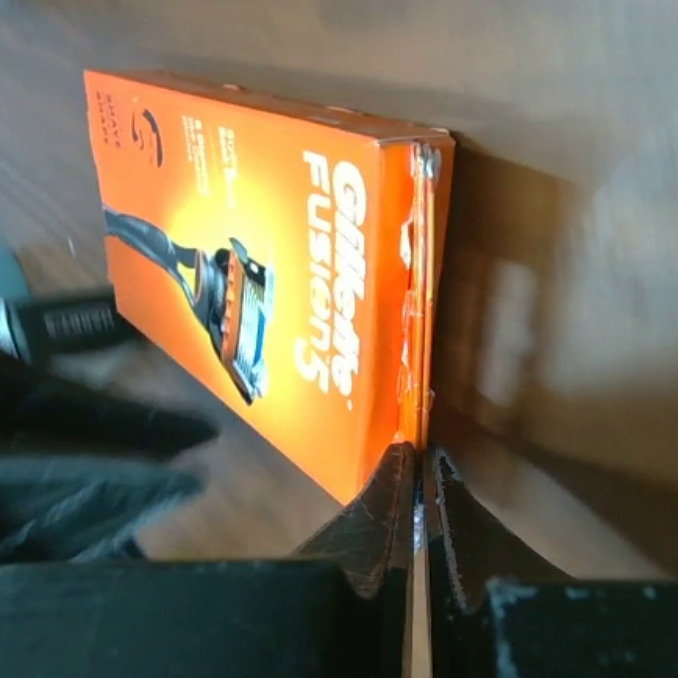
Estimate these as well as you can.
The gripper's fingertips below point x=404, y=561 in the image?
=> No.
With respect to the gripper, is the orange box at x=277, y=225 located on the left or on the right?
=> It's left for the orange box at x=277, y=225.
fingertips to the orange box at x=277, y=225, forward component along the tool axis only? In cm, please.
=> Around 5.2 cm forward.
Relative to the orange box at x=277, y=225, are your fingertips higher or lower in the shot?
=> In the shot, the fingertips appear lower than the orange box at x=277, y=225.
